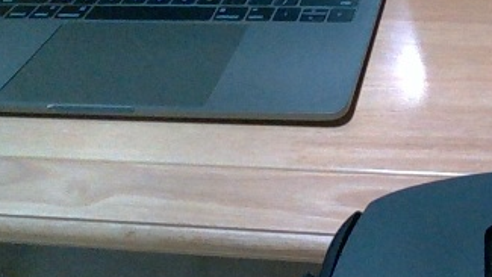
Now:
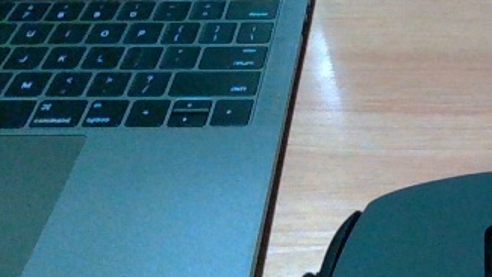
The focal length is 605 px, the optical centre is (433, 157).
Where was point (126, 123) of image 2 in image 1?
[273, 18]
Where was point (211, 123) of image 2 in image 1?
[327, 20]
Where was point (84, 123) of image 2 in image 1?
[246, 18]
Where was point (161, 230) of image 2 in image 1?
[296, 71]
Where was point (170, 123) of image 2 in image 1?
[301, 19]
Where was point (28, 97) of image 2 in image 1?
[210, 5]
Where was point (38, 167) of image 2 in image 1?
[218, 39]
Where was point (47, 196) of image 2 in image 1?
[225, 53]
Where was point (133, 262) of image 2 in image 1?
[280, 85]
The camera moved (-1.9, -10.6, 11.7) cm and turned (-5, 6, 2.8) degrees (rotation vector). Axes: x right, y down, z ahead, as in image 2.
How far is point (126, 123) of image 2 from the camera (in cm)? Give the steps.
Match in image 1: (273, 18)
Lens distortion: small
Without the rotation = (273, 18) rotated by (5, -6, -2.8) degrees = (190, -35)
Shift in y = -35 − 123 = -158 px
Pixels from centre = -35 − 157 = -192 px
Depth = (focal length × move down − pixels from centre × move ahead) ÷ shift = (605 × (-10.6) − (-192) × 11.7) ÷ (-158) = (-6413 − (-2246.4)) ÷ (-158) = -4166.6 ÷ (-158) = 26.4 cm
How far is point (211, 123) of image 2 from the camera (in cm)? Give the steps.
Match in image 1: (327, 20)
Lens distortion: small
Without the rotation = (327, 20) rotated by (5, -6, -2.8) degrees = (248, -34)
Shift in y = -34 − 123 = -157 px
Pixels from centre = -34 − 157 = -191 px
Depth = (focal length × move down − pixels from centre × move ahead) ÷ shift = (605 × (-10.6) − (-191) × 11.7) ÷ (-157) = (-6413 − (-2234.7)) ÷ (-157) = -4178.3 ÷ (-157) = 26.6 cm
